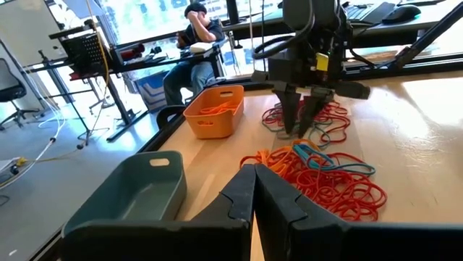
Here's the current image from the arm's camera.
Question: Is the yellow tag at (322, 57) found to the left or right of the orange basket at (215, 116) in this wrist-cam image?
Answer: right

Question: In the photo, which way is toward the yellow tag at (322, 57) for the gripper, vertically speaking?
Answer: up

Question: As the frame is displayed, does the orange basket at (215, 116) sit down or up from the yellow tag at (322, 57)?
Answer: down

